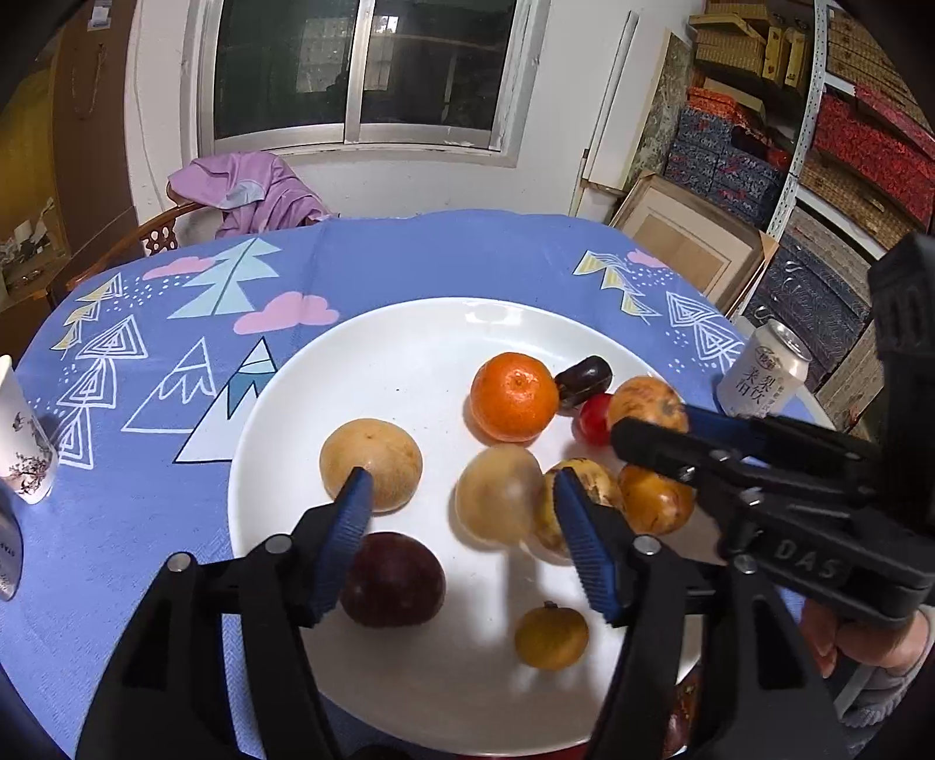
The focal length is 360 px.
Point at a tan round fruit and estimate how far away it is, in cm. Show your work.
Position in the image: (378, 447)
Edges: (322, 448), (419, 479)
Size in pixels = √((419 − 322)² + (479 − 448)²) = 102 px
True size ≈ 4.5 cm
Distance from the camera = focal length × true size / size in pixels = 360 × 4.5 / 102 = 15.9 cm
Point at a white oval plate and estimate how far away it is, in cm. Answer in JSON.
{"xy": [446, 684], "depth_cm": 10.3}
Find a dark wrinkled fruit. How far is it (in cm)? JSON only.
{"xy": [394, 587], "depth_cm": 10.5}
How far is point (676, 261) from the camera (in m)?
1.04
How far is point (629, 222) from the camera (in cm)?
122.6
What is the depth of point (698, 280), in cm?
97.5
